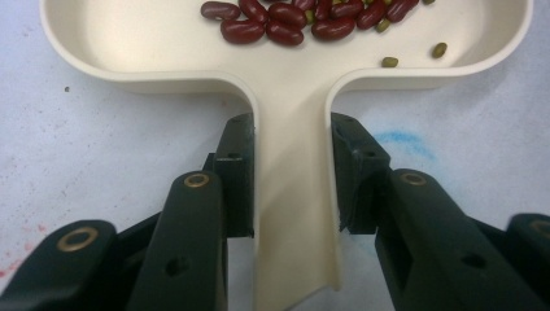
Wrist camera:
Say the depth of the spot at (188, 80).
Roughly 9.2 cm from the viewpoint.
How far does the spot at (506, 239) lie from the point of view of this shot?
Its depth is about 6.3 cm.
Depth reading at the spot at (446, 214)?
It's about 6.2 cm away.
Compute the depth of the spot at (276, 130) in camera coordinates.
The spot at (276, 130) sits about 10.4 cm away.
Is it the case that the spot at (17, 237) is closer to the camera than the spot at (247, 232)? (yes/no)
No
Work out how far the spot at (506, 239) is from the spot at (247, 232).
The distance is about 6.3 cm.
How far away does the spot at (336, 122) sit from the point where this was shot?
The camera is 9.4 cm from the spot at (336, 122).
